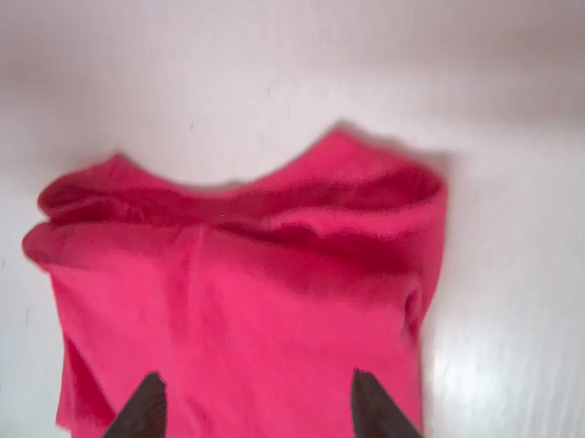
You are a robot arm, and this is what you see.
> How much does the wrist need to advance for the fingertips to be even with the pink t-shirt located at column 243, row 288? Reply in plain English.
Depth-wise, along the approach, the pink t-shirt located at column 243, row 288 lies in front of the fingers by 80 millimetres.
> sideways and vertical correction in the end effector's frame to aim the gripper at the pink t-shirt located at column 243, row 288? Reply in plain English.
Aligning the claw with the pink t-shirt located at column 243, row 288 in the gripper's own frame takes 7 millimetres to the left and 41 millimetres down.
